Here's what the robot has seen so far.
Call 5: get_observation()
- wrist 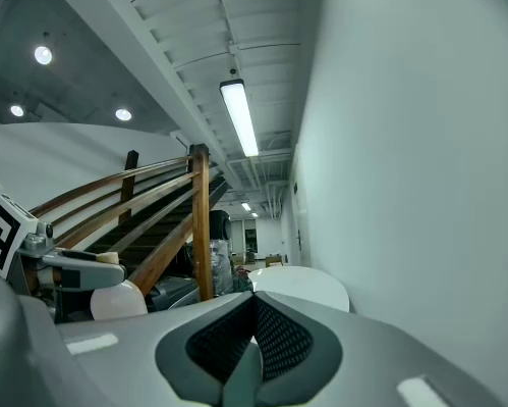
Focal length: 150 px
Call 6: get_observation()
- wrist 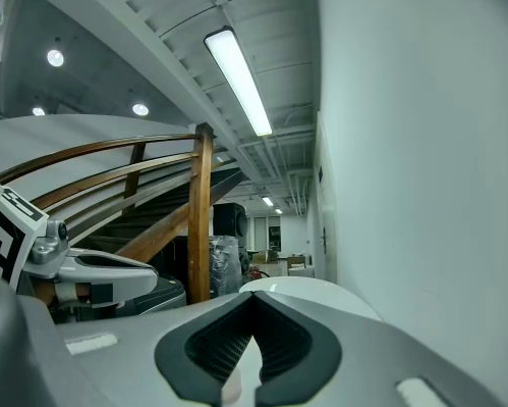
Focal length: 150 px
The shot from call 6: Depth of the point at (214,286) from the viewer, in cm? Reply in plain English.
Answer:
The z-distance from the camera to the point at (214,286) is 158 centimeters.
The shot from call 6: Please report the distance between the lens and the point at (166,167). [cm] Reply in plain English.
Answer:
The distance from the camera to the point at (166,167) is 260 centimeters.
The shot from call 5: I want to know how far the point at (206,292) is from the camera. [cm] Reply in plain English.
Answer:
The distance between the lens and the point at (206,292) is 146 centimeters.
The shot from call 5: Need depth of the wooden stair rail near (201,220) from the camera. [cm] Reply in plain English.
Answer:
The scene depth at the wooden stair rail near (201,220) is 164 centimeters.
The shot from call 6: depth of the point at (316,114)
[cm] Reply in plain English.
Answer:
The z-distance from the camera to the point at (316,114) is 146 centimeters.
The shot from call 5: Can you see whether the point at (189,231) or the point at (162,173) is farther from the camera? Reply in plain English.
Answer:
Seen from the camera, of the point at (189,231) and the point at (162,173) the further one is the point at (162,173).
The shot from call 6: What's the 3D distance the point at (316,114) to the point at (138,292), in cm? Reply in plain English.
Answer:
The segment joining the point at (316,114) and the point at (138,292) has a length of 184 centimeters.
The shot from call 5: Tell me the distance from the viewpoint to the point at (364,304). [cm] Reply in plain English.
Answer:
The image puts the point at (364,304) at a depth of 49 centimeters.
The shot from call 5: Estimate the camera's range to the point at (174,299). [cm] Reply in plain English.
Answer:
Seen from the camera, the point at (174,299) lies at a depth of 97 centimeters.
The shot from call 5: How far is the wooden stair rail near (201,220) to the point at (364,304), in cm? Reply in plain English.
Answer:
The estimated distance from the point at (364,304) to the wooden stair rail near (201,220) is 158 centimeters.
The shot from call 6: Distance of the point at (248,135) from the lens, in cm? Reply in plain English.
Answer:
Looking through the camera, the point at (248,135) is about 213 centimeters away.
